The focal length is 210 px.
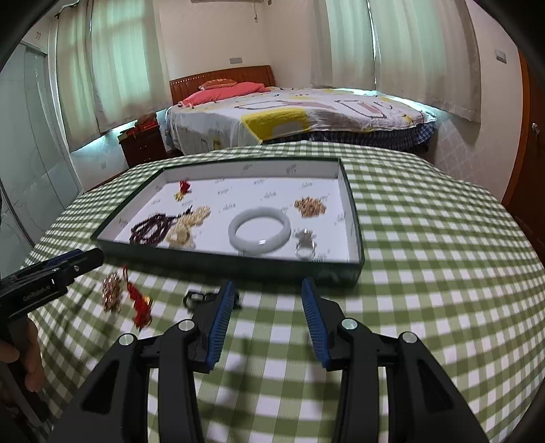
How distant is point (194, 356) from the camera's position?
6.3 centimetres

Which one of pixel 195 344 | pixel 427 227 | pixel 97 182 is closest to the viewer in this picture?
pixel 195 344

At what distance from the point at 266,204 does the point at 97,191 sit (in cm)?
55.0

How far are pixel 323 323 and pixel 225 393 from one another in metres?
0.097

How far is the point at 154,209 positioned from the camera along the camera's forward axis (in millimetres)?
309

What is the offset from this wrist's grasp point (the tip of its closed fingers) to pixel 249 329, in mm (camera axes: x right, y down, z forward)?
(-15, 38, 23)

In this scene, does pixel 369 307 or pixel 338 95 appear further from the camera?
pixel 338 95

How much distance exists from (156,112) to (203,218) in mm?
2402

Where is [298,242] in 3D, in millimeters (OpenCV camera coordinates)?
(34, 9, 216)

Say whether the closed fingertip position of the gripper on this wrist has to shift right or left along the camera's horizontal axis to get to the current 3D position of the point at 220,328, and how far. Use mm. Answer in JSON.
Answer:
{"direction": "left", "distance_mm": 21}

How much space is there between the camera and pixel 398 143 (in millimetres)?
898

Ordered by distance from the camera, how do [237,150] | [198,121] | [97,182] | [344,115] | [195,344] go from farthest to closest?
[97,182], [198,121], [344,115], [237,150], [195,344]

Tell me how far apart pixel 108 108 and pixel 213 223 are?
2463mm

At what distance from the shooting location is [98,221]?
31.9 centimetres

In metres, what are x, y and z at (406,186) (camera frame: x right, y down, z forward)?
(0.238, -0.081, 0.290)

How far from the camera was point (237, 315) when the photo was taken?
16.2cm

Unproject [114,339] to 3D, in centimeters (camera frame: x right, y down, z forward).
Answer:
(-14.8, 10.2, 14.3)

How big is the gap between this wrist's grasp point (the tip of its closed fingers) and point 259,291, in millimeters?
52

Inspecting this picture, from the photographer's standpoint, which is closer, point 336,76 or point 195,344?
point 195,344

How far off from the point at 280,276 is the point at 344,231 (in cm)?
9.8

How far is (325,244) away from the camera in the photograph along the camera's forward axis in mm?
210

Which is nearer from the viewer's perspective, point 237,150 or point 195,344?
point 195,344

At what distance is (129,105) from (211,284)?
2.557 m

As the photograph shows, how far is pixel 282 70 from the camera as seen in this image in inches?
82.47

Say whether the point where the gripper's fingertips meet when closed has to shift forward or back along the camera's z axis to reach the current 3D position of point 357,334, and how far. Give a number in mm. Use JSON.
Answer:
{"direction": "back", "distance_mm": 62}

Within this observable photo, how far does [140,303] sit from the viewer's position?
163 millimetres

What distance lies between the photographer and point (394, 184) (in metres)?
0.295
